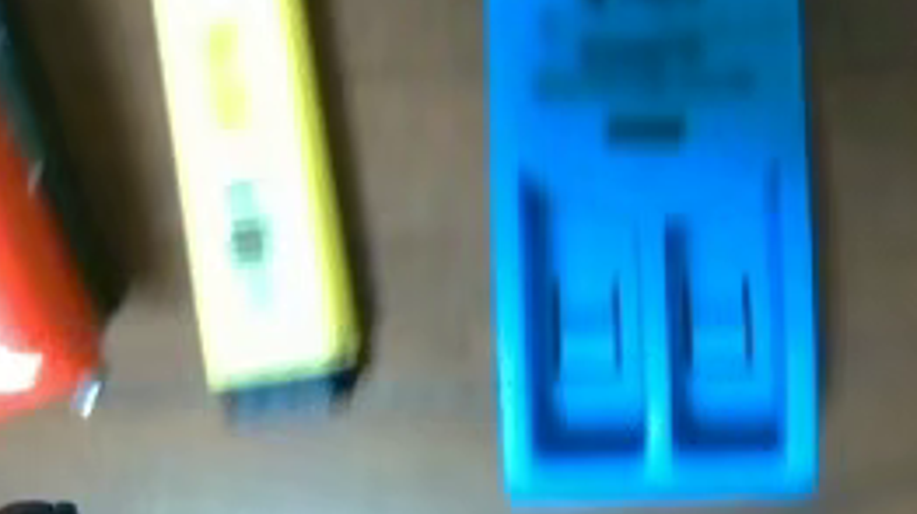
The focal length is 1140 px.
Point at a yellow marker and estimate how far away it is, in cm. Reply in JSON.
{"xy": [260, 218], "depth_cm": 19.2}
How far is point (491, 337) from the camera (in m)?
0.207
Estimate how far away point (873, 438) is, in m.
0.205
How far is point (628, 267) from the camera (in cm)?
18.4
